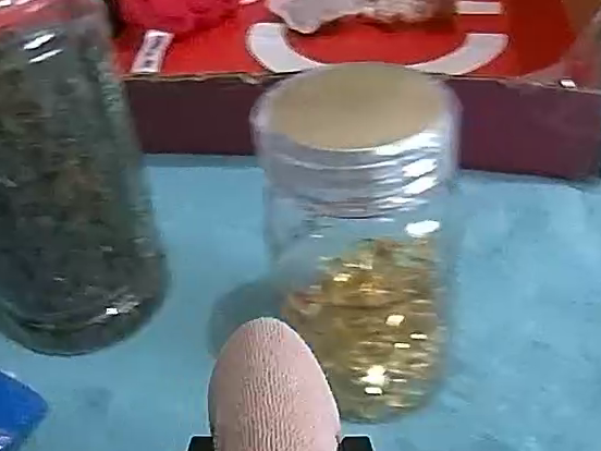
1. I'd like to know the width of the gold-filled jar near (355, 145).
4.1 cm
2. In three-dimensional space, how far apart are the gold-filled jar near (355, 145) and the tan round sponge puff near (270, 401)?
4.7 cm
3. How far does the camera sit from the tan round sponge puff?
11.0 cm
